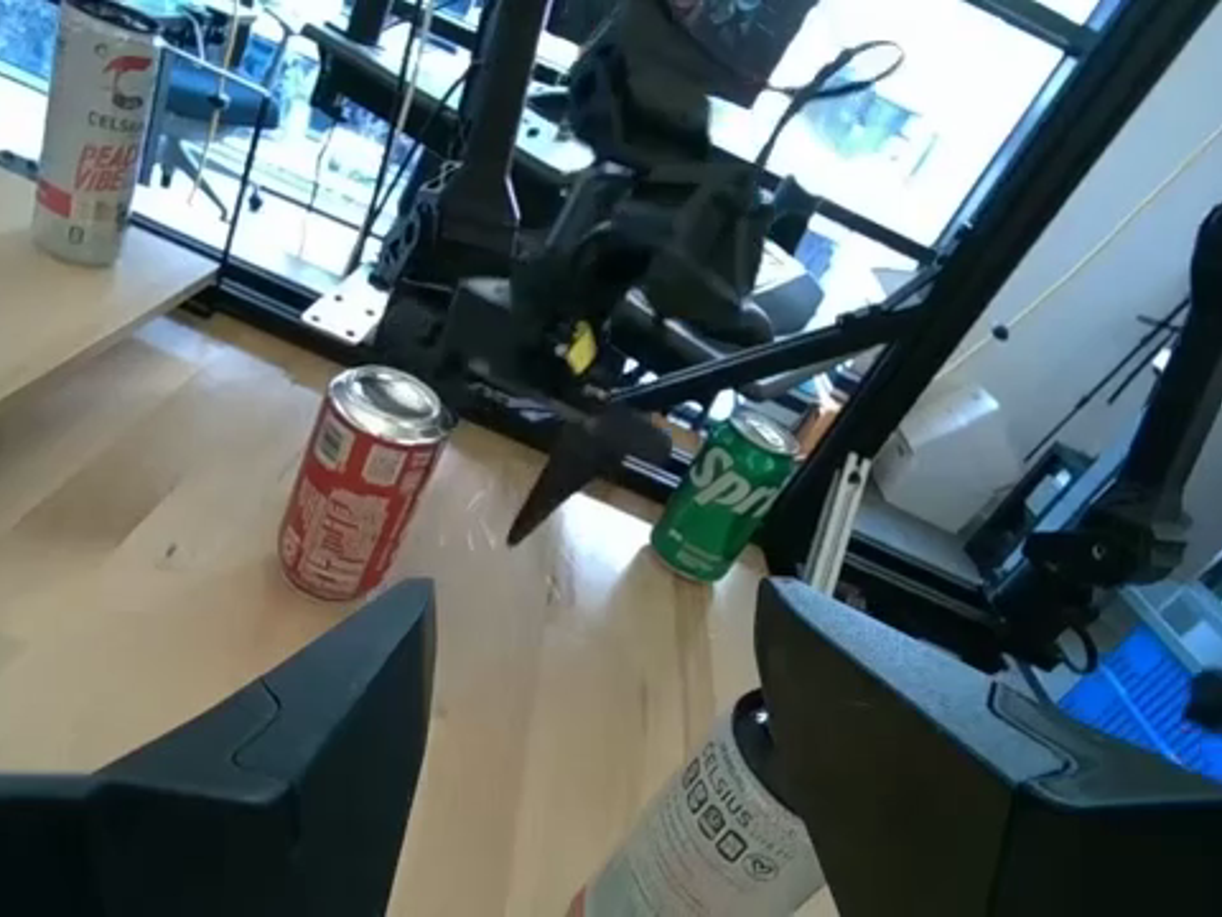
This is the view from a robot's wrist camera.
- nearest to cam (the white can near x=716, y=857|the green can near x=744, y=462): white can
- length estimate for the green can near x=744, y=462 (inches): 5.1
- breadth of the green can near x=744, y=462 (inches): 2.4
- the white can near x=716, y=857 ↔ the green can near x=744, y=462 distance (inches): 13.8
